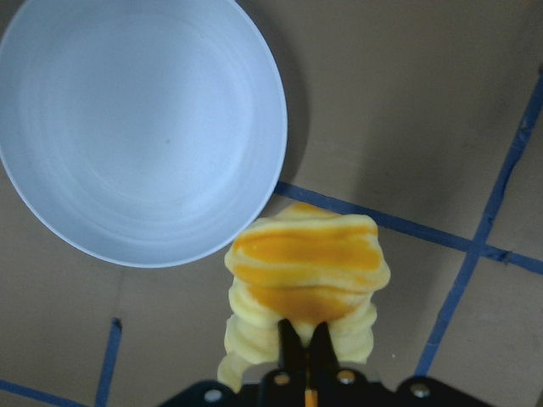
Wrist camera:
The distance from the camera to the point at 480,292 is 299 mm.
Of the point at 512,164 and the point at 58,346, the camera is closer to the point at 512,164.
The point at 42,110 lies at roughly 277 mm from the camera.
In camera coordinates, the point at 472,364 has a depth of 312 mm.
The camera depth at the point at 26,331 is 326 mm.
